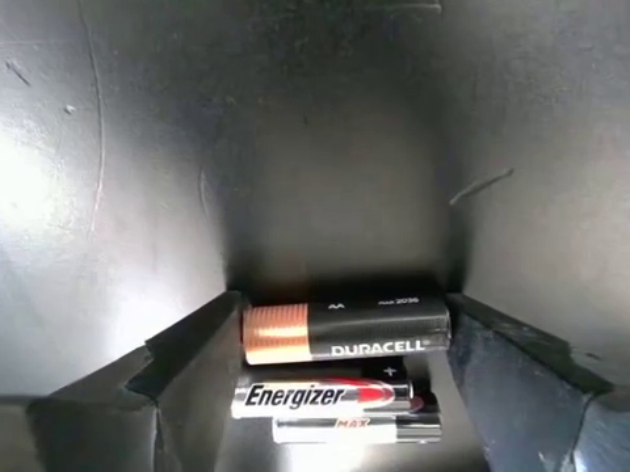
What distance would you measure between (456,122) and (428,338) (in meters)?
0.049

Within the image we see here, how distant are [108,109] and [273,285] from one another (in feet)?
0.185

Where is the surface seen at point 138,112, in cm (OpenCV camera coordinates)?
(-3.5, -2.5, 8.3)

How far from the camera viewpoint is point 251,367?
0.114 meters

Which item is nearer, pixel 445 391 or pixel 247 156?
pixel 247 156

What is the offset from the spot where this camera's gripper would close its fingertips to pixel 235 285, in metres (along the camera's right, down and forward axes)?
(-0.028, -0.006, 0.003)

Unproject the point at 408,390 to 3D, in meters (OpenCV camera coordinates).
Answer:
(0.024, 0.040, 0.112)

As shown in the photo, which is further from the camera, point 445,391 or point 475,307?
point 445,391

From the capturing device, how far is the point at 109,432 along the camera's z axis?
4.7cm

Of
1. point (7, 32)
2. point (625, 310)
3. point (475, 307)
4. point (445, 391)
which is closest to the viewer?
point (7, 32)

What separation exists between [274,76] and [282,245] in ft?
0.134

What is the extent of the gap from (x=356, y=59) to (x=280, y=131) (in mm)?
20

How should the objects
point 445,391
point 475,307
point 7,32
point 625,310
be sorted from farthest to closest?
point 445,391 > point 625,310 > point 475,307 > point 7,32

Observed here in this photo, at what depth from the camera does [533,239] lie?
10.4 centimetres

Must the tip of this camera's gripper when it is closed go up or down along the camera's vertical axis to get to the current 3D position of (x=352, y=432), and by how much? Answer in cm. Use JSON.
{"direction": "down", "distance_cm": 3.6}

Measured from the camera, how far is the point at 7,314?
0.395 ft

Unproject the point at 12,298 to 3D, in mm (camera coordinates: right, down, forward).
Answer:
(-86, 18, 116)

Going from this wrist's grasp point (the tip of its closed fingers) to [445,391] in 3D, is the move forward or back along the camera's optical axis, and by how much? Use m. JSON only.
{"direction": "forward", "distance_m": 0.029}

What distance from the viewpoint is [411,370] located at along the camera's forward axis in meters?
0.130

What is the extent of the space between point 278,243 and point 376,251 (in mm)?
24

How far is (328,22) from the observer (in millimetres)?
74

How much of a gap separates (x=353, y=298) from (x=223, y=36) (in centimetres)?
6.7

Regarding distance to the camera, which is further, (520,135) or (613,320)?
(613,320)

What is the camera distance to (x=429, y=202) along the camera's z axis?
97 millimetres

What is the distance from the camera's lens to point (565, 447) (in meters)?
0.065

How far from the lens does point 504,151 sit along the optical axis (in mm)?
89

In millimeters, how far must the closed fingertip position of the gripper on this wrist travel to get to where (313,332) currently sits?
12
